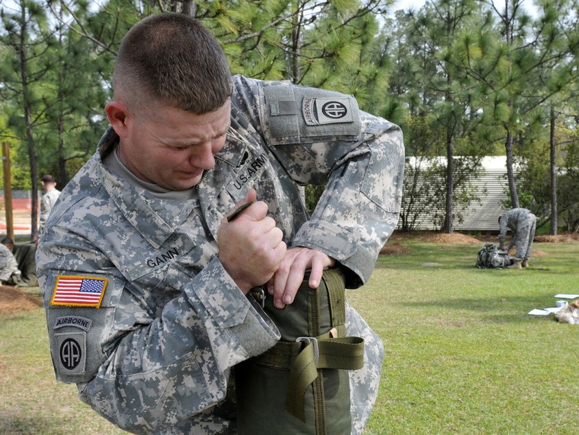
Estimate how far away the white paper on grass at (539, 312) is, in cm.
850.0
